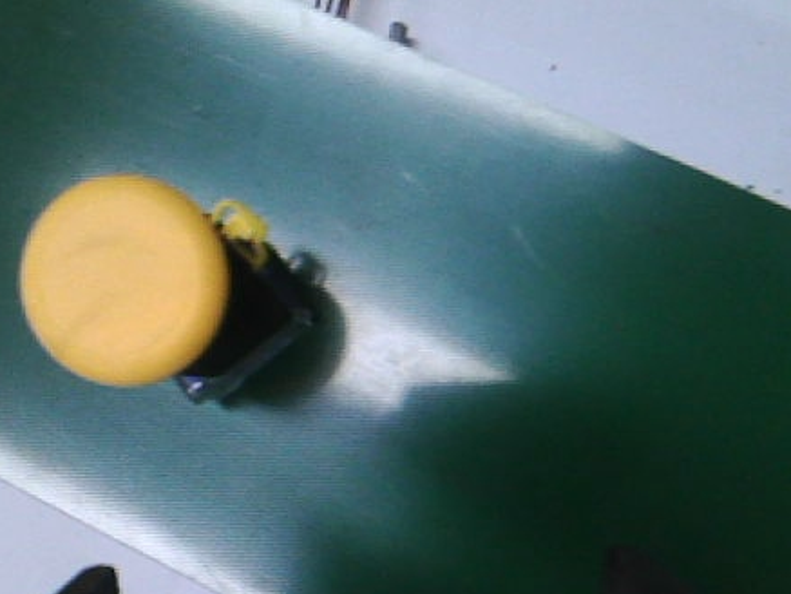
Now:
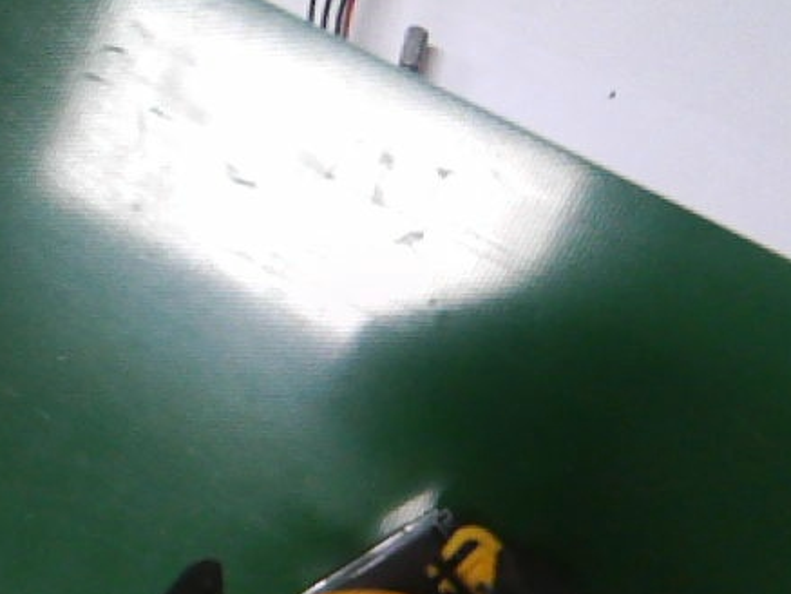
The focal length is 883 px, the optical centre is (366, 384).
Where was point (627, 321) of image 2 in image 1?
[553, 212]
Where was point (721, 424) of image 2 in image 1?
[624, 283]
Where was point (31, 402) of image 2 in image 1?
hidden
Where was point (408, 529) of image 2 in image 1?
moved
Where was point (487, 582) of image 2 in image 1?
on the gripper
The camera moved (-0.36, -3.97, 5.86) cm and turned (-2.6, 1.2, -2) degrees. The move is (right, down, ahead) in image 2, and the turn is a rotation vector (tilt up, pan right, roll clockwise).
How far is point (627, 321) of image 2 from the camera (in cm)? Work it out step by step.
Match in image 1: (553, 212)
Lens distortion: small
Corrected for the turn = (553, 212) rotated by (2.6, -1.2, 2) degrees = (542, 177)
Disparity in y = 177 - 321 = -144 px
Pixels from centre = 177 - 384 = -207 px
Depth = (focal length * move down - pixels from centre * move ahead) / disparity = (883 * (-3.97) - (-207) * 5.86) / (-144) = (-3505.51 - (-1213.02)) / (-144) = -2292.49 / (-144) = 15.9 cm
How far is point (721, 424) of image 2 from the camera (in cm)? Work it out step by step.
Match in image 1: (624, 283)
Lens distortion: small
Corrected for the turn = (624, 283) rotated by (2.6, -1.2, 2) degrees = (610, 252)
Disparity in y = 252 - 424 = -172 px
Pixels from centre = 252 - 384 = -132 px
Depth = (focal length * move down - pixels from centre * move ahead) / disparity = (883 * (-3.97) - (-132) * 5.86) / (-172) = (-3505.51 - (-773.52)) / (-172) = -2731.99 / (-172) = 15.9 cm
